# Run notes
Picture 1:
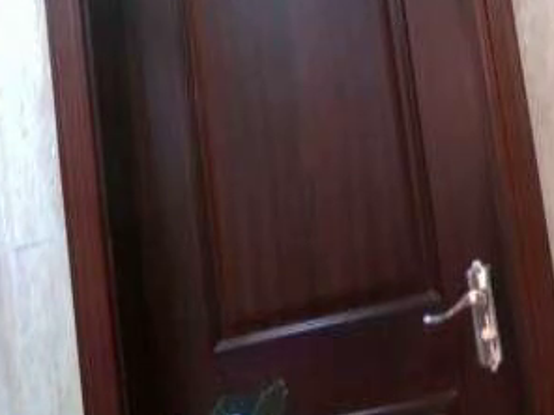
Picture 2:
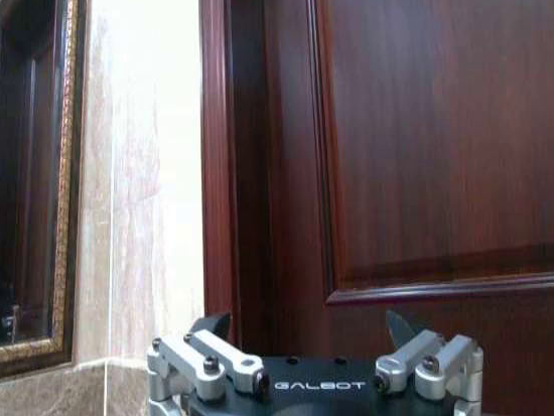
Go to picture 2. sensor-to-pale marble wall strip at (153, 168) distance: 81.8 centimeters
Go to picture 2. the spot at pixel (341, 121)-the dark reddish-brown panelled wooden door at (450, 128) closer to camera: the dark reddish-brown panelled wooden door at (450, 128)
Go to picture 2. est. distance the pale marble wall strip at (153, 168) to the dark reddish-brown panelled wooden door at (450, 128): 65.3 centimeters
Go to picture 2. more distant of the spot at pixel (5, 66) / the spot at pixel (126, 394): the spot at pixel (5, 66)
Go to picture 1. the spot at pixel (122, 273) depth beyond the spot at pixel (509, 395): 18.1 centimeters
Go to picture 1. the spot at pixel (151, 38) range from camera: 129.5 centimeters
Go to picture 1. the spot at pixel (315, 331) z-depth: 115.2 centimeters
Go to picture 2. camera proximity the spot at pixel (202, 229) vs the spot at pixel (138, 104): the spot at pixel (202, 229)
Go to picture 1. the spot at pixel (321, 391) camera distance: 114.4 centimeters
